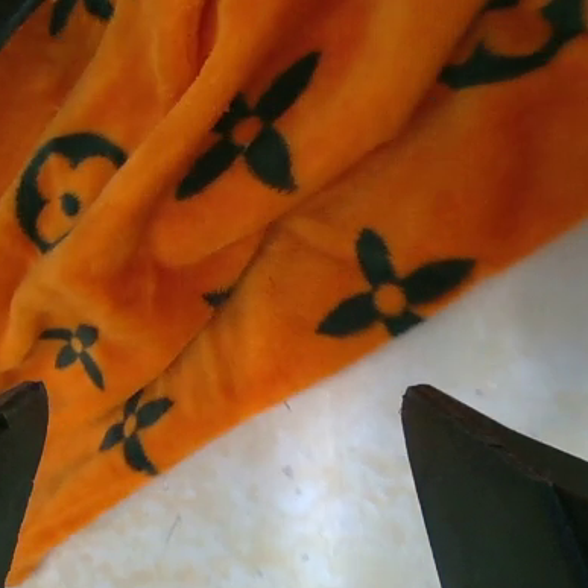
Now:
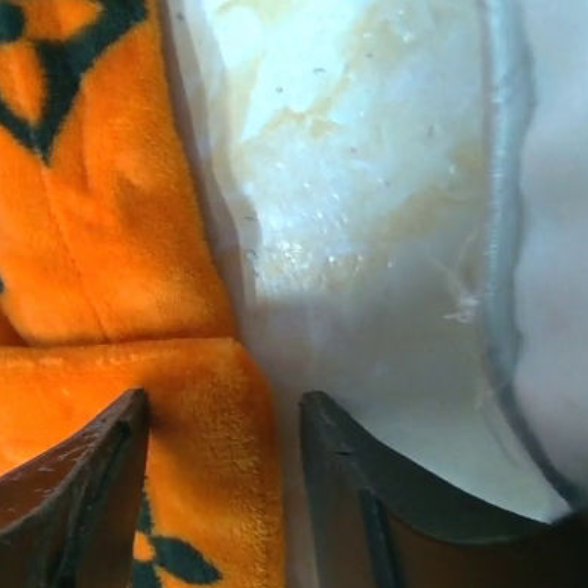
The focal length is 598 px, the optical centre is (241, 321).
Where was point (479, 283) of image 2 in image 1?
out of view
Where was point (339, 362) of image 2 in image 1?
out of view
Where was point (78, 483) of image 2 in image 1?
on the gripper
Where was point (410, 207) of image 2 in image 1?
out of view
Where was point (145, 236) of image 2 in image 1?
out of view
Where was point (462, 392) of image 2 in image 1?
out of view
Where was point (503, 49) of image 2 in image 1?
out of view
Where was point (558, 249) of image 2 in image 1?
out of view
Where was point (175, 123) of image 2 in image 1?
out of view
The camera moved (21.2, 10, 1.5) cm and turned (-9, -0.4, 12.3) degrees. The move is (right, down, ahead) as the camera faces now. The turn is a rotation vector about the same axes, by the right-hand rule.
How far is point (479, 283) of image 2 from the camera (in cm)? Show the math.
Match in image 1: out of view, so can't triangulate
Depth by eye ≈ 11.8 cm
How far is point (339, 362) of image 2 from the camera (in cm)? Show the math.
Match in image 1: out of view, so can't triangulate
Depth by eye ≈ 14.2 cm
